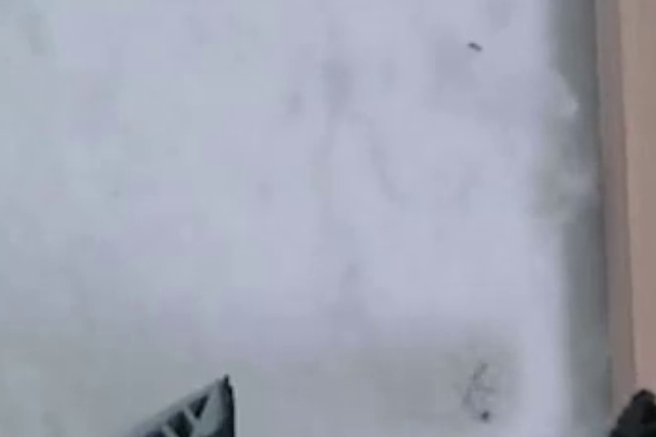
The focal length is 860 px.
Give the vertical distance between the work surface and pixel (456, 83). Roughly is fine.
approximately 0 cm
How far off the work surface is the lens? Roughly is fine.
approximately 14 cm
